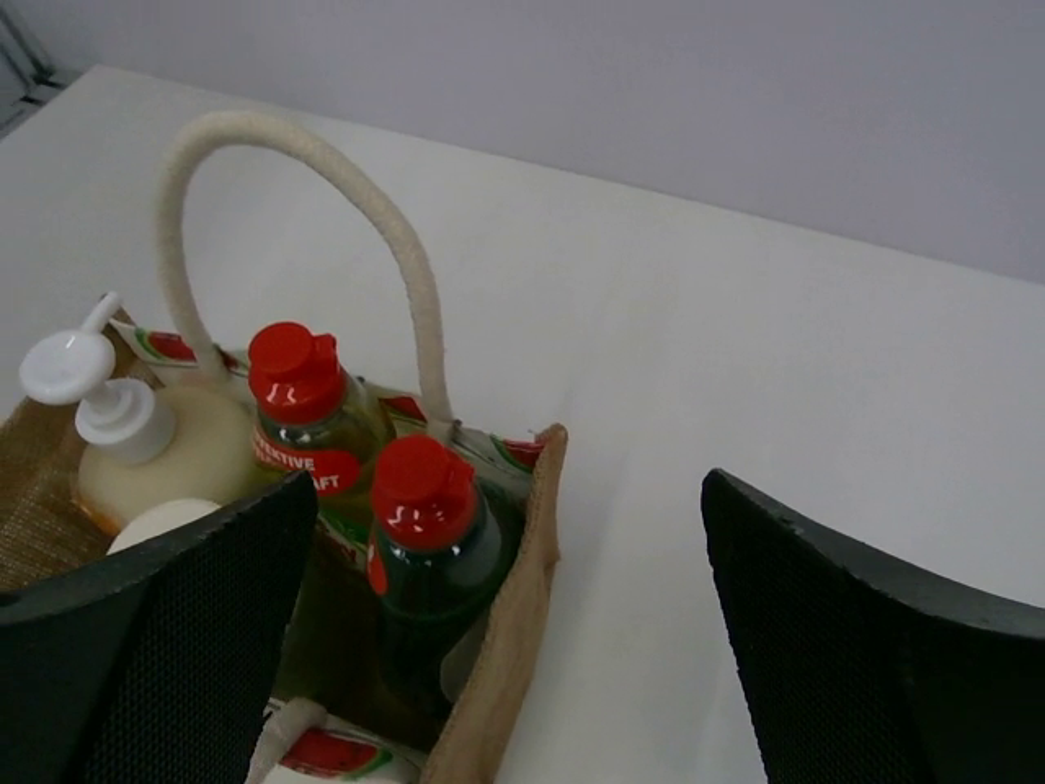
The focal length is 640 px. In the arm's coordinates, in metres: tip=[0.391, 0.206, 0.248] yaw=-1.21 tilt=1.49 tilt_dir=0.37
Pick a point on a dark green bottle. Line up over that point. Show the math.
Dark green bottle: pixel (444, 543)
Where the gripper would land: (512, 594)
Error right in the image ≈ -0.020 m
Error up in the image ≈ 0.006 m
Image right, in the arm's axes = (cos(yaw), sin(yaw)) = (cos(-1.21), sin(-1.21)) = (0.353, -0.936)
Image up, in the arm's axes = (-sin(yaw), cos(yaw)) = (0.936, 0.353)
Move = error right · image right + error up · image up = -0.020 · (0.353, -0.936) + 0.006 · (0.936, 0.353) = (-0.001, 0.021) m
Target = tip + move = (0.391, 0.206) + (-0.001, 0.021) = (0.390, 0.227) m
Distance to move = √((-0.001)² + 0.021²) = 0.021 m
Lined up before moving (within 0.02 m)? 0.021 ≥ 0.02, so no
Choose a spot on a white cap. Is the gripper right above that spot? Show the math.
White cap: pixel (121, 417)
Where the gripper would land: (512, 594)
Error right in the image ≈ -0.152 m
Error up in the image ≈ 0.065 m
Image right, in the arm's axes = (cos(yaw), sin(yaw)) = (cos(-1.21), sin(-1.21)) = (0.353, -0.936)
Image up, in the arm's axes = (-sin(yaw), cos(yaw)) = (0.936, 0.353)
Move = error right · image right + error up · image up = -0.152 · (0.353, -0.936) + 0.065 · (0.936, 0.353) = (0.007, 0.165) m
Target = tip + move = (0.391, 0.206) + (0.007, 0.165) = (0.398, 0.371) m
Distance to move = √(0.007² + 0.165²) = 0.165 m
Lined up (within 0.02 m)? 0.165 ≥ 0.02, so no
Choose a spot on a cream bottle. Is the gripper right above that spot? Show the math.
Cream bottle: pixel (175, 441)
Where the gripper would land: (512, 594)
Error right in the image ≈ -0.145 m
Error up in the image ≈ 0.071 m
Image right, in the arm's axes = (cos(yaw), sin(yaw)) = (cos(-1.21), sin(-1.21)) = (0.353, -0.936)
Image up, in the arm's axes = (-sin(yaw), cos(yaw)) = (0.936, 0.353)
Move = error right · image right + error up · image up = -0.145 · (0.353, -0.936) + 0.071 · (0.936, 0.353) = (0.015, 0.161) m
Target = tip + move = (0.391, 0.206) + (0.015, 0.161) = (0.406, 0.367) m
Distance to move = √(0.015² + 0.161²) = 0.162 m
Lined up (within 0.02 m)? 0.162 ≥ 0.02, so no
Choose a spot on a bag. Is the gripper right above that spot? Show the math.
Bag: pixel (49, 539)
Where the gripper would land: (512, 594)
Error right in the image ≈ -0.202 m
Error up in the image ≈ 0.037 m
Image right, in the arm's axes = (cos(yaw), sin(yaw)) = (cos(-1.21), sin(-1.21)) = (0.353, -0.936)
Image up, in the arm's axes = (-sin(yaw), cos(yaw)) = (0.936, 0.353)
Move = error right · image right + error up · image up = -0.202 · (0.353, -0.936) + 0.037 · (0.936, 0.353) = (-0.037, 0.202) m
Target = tip + move = (0.391, 0.206) + (-0.037, 0.202) = (0.354, 0.408) m
Distance to move = √((-0.037)² + 0.202²) = 0.205 m
Lined up (within 0.02 m)? 0.205 ≥ 0.02, so no
